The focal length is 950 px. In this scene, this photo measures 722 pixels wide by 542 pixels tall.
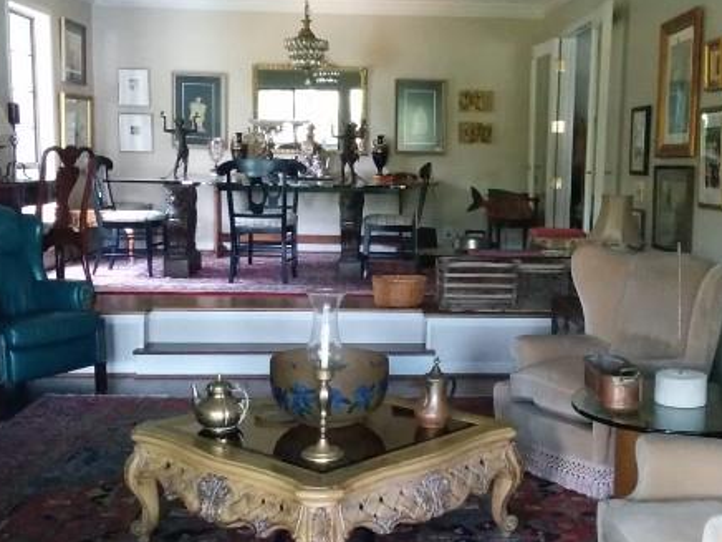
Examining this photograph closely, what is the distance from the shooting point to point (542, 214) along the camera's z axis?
832cm

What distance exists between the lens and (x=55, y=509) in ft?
11.2

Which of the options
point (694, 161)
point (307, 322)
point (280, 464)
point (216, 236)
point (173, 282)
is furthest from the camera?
point (216, 236)

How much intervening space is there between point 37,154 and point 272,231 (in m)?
2.18

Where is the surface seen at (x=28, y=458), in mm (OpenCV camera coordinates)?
(-1355, 766, 3980)

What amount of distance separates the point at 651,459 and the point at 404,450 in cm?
72

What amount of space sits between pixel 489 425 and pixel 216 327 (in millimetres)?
2894

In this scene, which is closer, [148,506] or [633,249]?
[148,506]

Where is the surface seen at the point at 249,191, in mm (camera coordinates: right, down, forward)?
(-827, -590, 7171)

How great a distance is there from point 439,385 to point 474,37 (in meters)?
6.85

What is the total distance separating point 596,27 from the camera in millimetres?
6549

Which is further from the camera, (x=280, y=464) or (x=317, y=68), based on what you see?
(x=317, y=68)

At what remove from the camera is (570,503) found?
346 cm

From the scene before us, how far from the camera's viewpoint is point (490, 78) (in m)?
9.37

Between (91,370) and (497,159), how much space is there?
205 inches

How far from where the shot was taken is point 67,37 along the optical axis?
333 inches

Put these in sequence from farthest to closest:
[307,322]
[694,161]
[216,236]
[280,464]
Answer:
[216,236], [307,322], [694,161], [280,464]

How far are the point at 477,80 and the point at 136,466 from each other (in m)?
7.03

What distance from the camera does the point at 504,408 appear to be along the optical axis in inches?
155

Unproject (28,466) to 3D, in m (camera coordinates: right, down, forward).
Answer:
(-1.32, 0.78, 3.88)

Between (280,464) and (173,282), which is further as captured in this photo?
(173,282)

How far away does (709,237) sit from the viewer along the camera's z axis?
4.27 m

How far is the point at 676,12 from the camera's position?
4870mm
